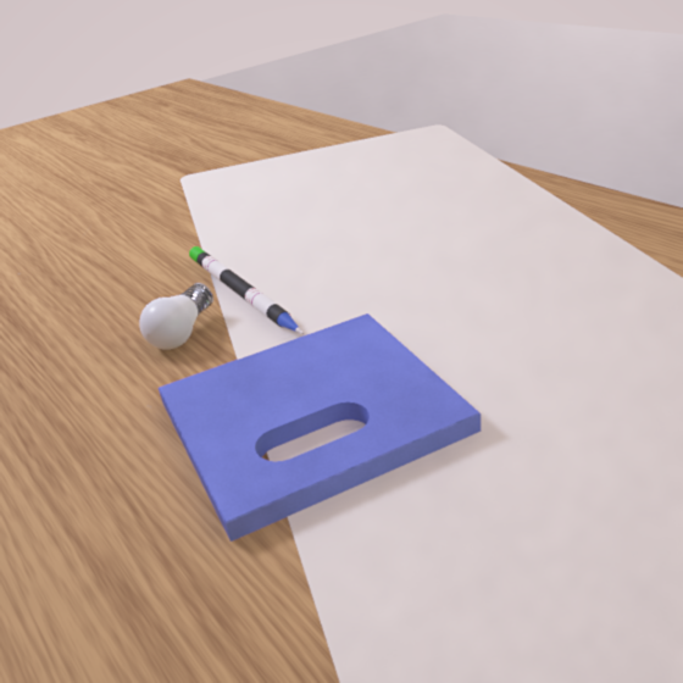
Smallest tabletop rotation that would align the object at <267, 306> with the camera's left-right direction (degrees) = 56
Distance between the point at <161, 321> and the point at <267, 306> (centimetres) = 5
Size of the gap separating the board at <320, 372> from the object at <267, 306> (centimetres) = 1
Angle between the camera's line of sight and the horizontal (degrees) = 33
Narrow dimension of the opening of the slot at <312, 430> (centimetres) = 2
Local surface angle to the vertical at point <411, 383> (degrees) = 90
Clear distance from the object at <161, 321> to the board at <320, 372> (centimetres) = 3
